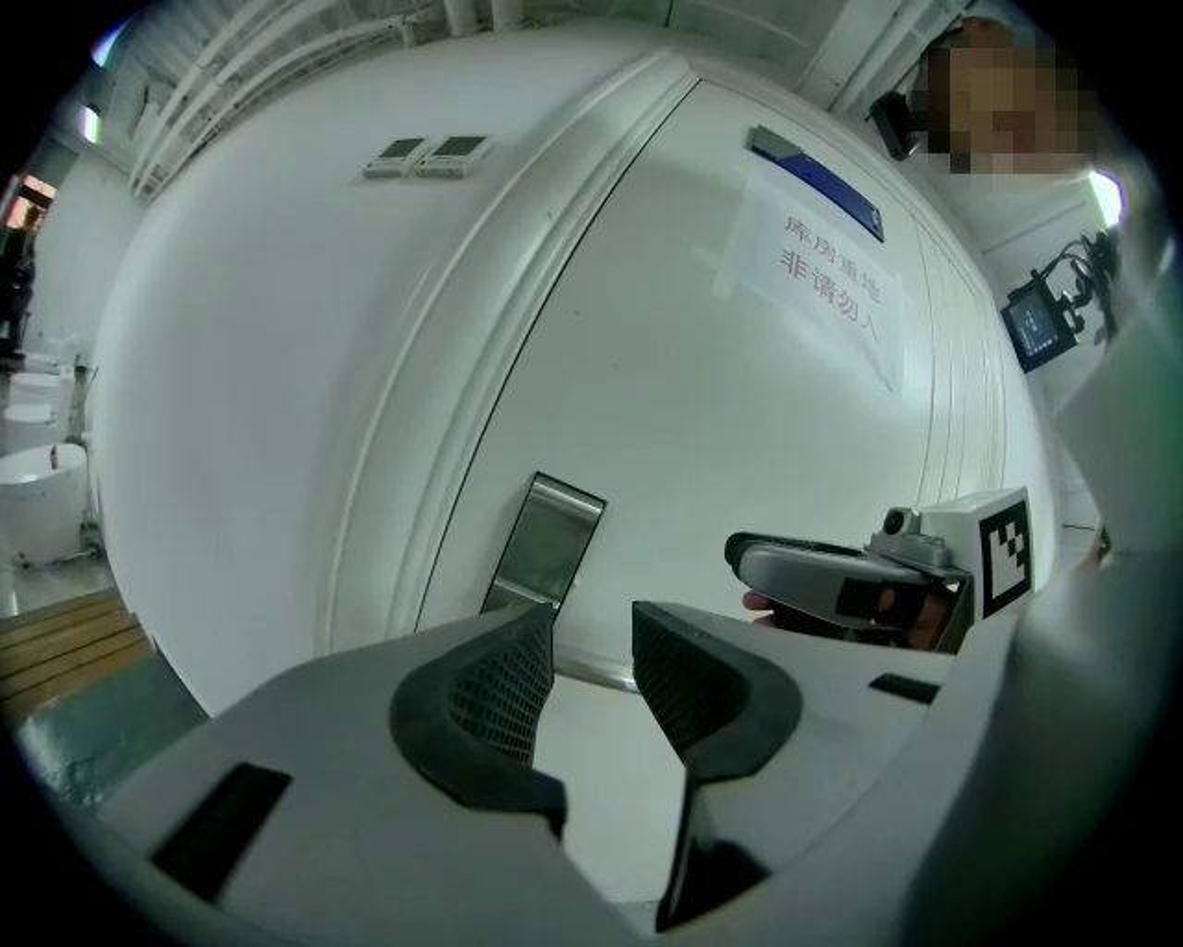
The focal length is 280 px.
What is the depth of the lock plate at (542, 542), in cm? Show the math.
Actual size ~ 6.7 cm
Edges: (508, 540), (577, 567)
Apparent size = sqrt((577 - 508)**2 + (567 - 540)**2) = 74 px
Distance from the camera = focal length * actual size / apparent size = 280 * 6.7 / 74 = 25.4 cm
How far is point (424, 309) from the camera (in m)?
0.214
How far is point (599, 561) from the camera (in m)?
0.256
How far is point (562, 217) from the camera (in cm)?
23.4
